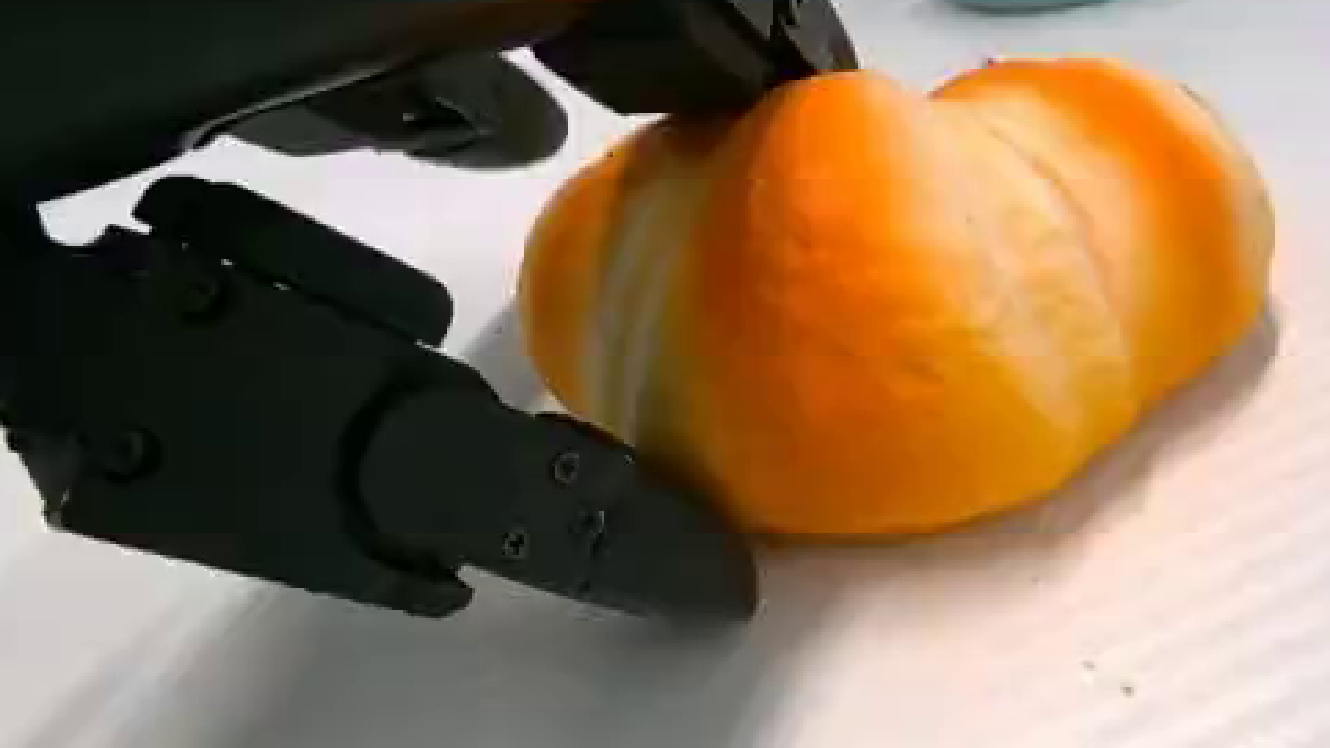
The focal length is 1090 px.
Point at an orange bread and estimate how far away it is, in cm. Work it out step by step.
Position in the image: (870, 302)
Opposite edges: (883, 79), (912, 530)
Apparent size = sqrt((912 - 883)**2 + (530 - 79)**2) = 452 px
True size ~ 5.0 cm
Depth = focal length * true size / apparent size = 1090 * 5.0 / 452 = 12.1 cm
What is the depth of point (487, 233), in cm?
25.9
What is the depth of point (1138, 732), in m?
0.100
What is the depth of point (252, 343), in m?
0.084
